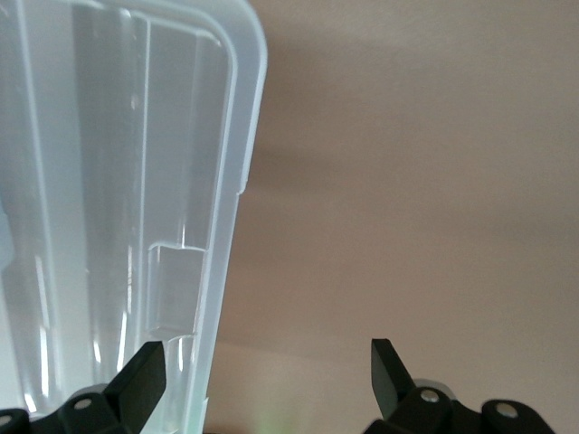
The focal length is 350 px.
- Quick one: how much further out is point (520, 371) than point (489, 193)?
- 119 mm
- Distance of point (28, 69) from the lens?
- 283 mm
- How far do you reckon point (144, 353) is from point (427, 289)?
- 386 mm
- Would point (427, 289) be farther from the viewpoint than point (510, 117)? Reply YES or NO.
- YES
